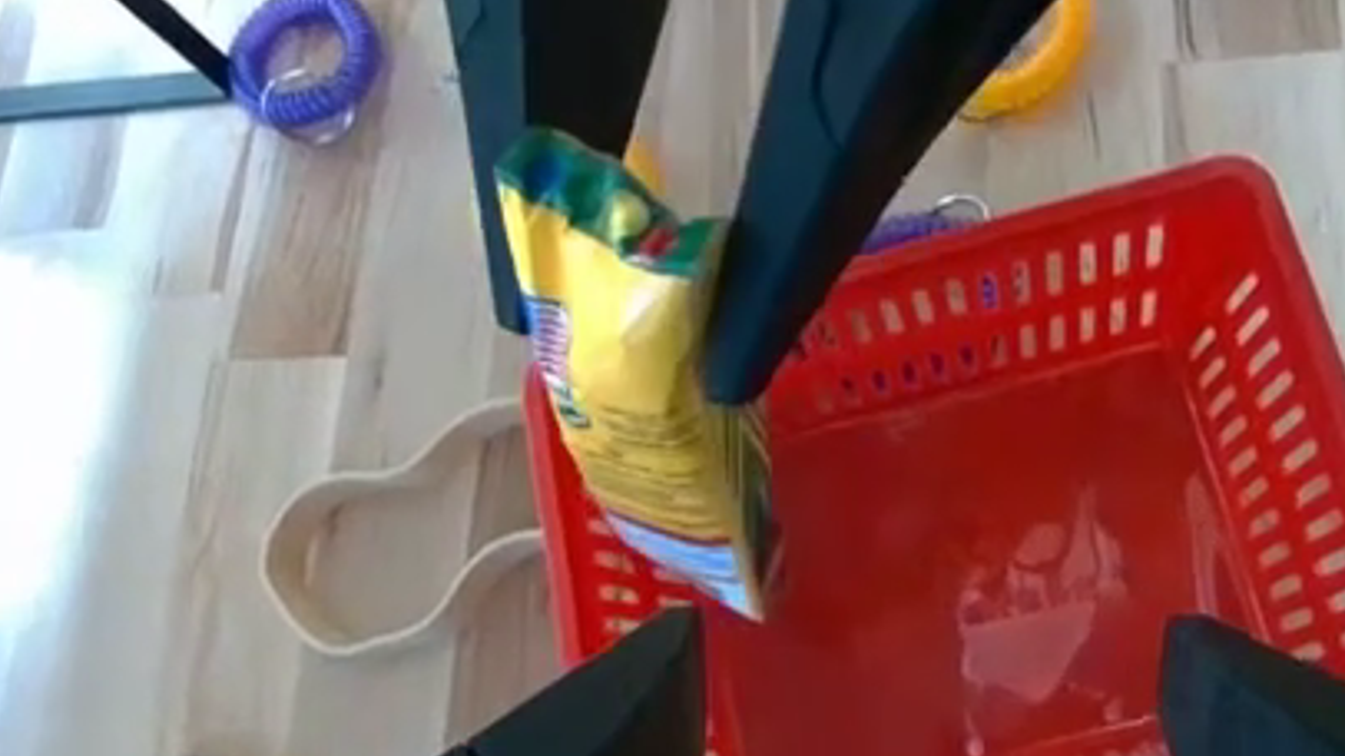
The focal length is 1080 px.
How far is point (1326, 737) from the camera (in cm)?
7.7
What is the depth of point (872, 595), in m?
0.252
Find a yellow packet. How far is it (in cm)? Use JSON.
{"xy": [614, 263], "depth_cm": 12.6}
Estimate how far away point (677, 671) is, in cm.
9.2
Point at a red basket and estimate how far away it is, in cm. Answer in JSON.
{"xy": [1078, 459], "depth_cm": 25.0}
